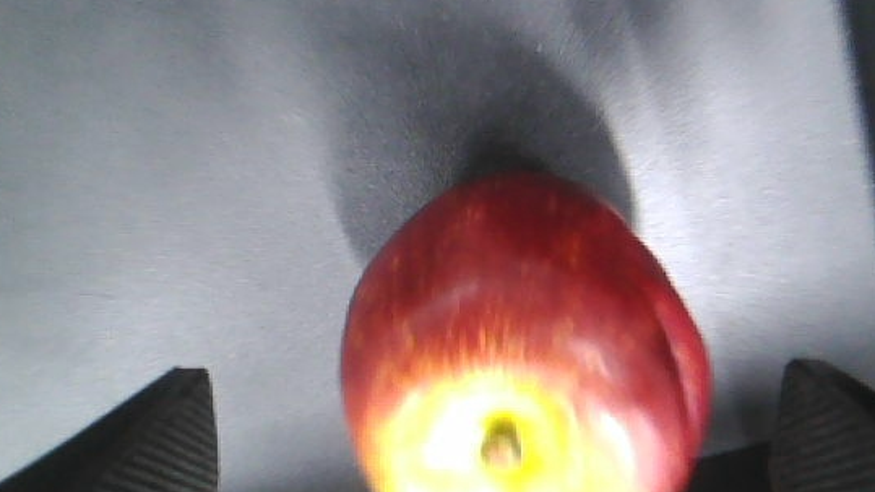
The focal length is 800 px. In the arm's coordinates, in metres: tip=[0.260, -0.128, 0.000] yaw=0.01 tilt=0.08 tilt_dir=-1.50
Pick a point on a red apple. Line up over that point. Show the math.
Red apple: at (526, 371)
Where the gripper would land: (496, 367)
Gap right in the picture ~ 0.005 m
Gap up in the picture ~ 0.000 m
Picture right, in the arm's axes = (cos(yaw), sin(yaw)) = (cos(0.01), sin(0.01)) = (1.000, 0.010)
Picture up, in the arm's axes = (-sin(yaw), cos(yaw)) = (-0.010, 1.000)
Move = gap right * picture right + gap up * picture up = 0.005 * (1.000, 0.010) + 0.000 * (-0.010, 1.000) = (0.005, 0.000) m
Goal = tip + move = (0.260, -0.128) + (0.005, 0.000) = (0.265, -0.128) m
Length of the move = sqrt(0.005**2 + 0.000**2) = 0.005 m
Lined up already (within 0.02 m)? 0.005 < 0.02, so yes
